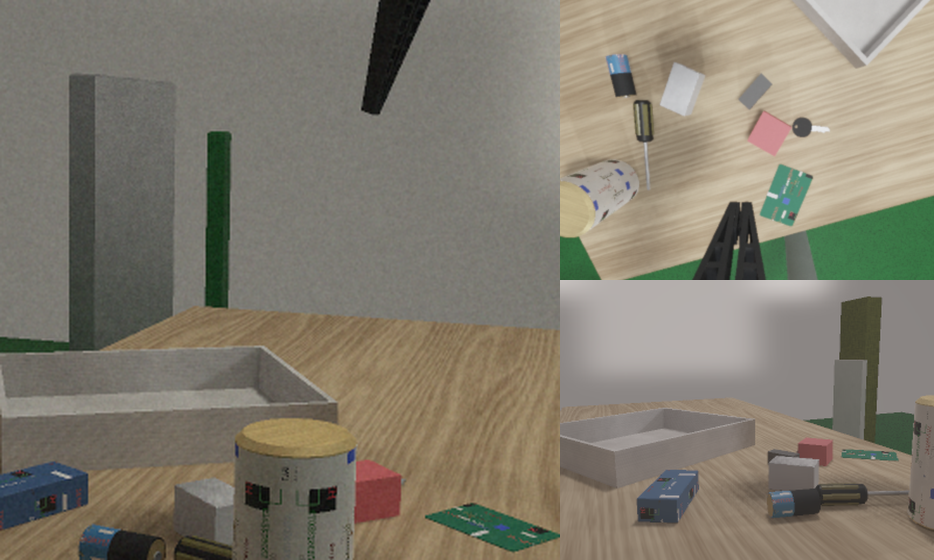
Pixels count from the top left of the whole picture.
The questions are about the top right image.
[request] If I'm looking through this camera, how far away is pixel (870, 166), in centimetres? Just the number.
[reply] 42.0
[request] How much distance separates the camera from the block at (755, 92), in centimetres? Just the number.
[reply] 40.1
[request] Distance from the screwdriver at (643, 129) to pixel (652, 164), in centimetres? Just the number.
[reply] 5.8
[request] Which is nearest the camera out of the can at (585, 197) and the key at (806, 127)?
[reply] can
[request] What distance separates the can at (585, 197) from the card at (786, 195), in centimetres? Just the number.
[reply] 25.4
